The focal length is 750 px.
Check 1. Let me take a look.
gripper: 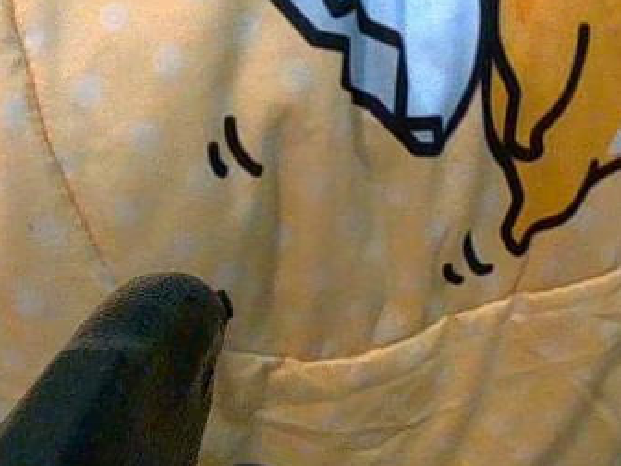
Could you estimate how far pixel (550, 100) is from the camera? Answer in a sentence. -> I'd say 0.309 m.
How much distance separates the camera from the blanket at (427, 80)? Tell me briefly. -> Looks like 0.296 m.
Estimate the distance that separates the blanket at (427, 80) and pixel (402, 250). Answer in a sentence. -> It's about 0.074 m.
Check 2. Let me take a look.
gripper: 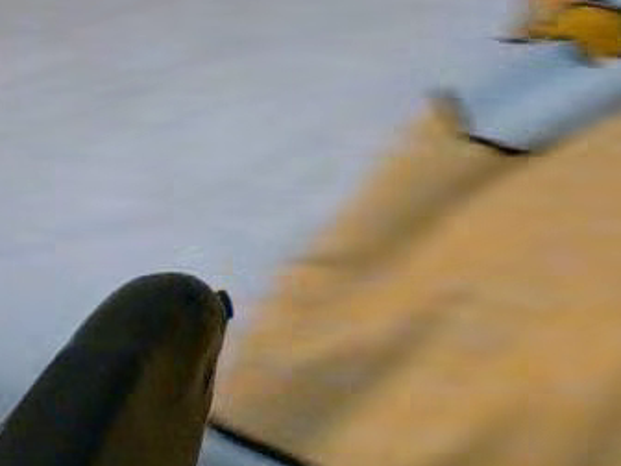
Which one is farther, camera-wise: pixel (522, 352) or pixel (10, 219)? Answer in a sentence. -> Pixel (10, 219) lies farther out.
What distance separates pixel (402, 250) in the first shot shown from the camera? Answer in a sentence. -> The camera is 0.324 m from pixel (402, 250) in the first shot shown.
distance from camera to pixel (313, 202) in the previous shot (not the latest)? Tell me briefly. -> Close to 0.299 m.
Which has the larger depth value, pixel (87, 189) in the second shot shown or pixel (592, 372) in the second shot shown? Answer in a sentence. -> My answer is pixel (87, 189) in the second shot shown.
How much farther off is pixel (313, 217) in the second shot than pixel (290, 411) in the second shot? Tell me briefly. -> Looks like 0.105 m.
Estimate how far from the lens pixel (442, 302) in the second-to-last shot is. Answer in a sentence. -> The camera is 0.348 m from pixel (442, 302) in the second-to-last shot.
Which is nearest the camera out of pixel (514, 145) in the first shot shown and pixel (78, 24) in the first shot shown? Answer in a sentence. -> Pixel (78, 24) in the first shot shown is closer.
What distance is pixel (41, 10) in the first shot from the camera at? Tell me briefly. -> Roughly 0.272 m.
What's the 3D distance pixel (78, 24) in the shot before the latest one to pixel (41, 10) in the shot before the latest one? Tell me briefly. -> Straight line: 0.013 m.
